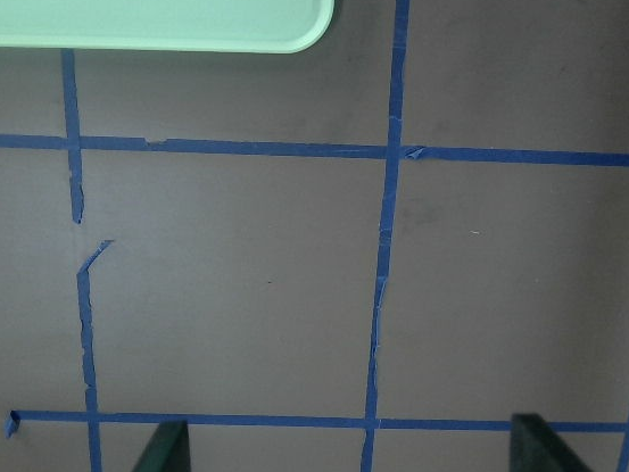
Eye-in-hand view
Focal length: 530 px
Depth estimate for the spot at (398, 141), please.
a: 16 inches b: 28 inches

a

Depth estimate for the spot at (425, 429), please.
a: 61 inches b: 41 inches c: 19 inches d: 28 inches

c

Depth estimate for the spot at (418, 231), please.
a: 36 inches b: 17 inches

b

